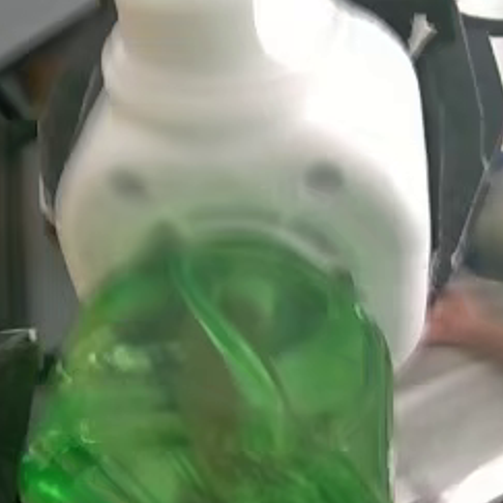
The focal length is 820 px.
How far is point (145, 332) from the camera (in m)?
0.093
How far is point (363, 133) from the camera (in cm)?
9.8
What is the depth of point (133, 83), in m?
0.097
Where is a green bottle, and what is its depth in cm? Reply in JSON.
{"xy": [208, 460], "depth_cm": 8.6}
